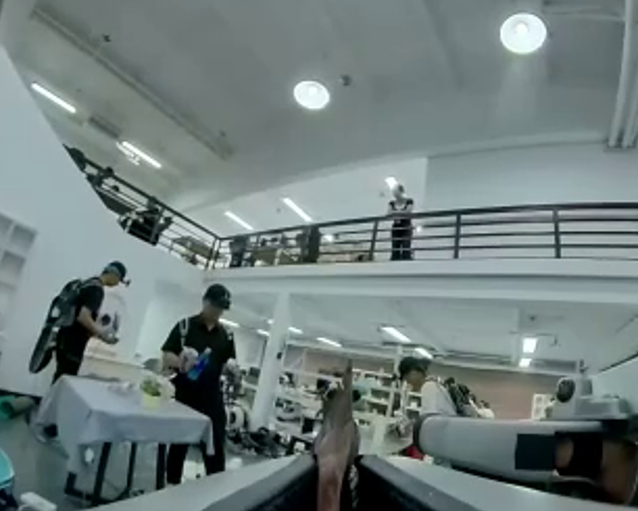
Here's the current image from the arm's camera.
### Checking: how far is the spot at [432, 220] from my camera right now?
5.0 m.

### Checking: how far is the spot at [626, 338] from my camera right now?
4.2 m.

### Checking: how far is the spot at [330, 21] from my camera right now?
4.8 m.

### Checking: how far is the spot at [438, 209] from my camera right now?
5.1 m.

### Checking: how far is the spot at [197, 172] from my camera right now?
9.3 m.

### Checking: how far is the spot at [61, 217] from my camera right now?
3.6 m.

